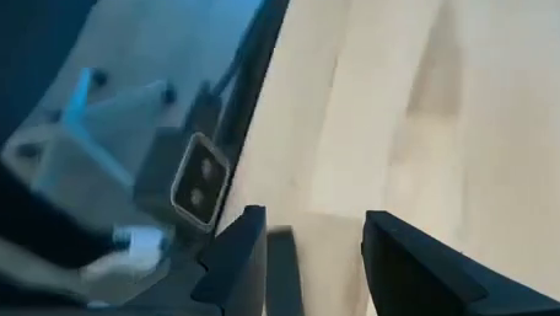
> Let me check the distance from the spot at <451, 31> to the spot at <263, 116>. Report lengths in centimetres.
It comes to 14.0cm.
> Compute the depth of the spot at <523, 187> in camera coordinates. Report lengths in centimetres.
20.7cm or so.
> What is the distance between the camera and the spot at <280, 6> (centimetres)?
32.7cm or so.
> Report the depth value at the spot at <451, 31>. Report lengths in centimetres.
27.0cm or so.
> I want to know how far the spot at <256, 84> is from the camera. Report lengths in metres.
Roughly 0.291m.
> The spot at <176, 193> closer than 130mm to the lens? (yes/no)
no
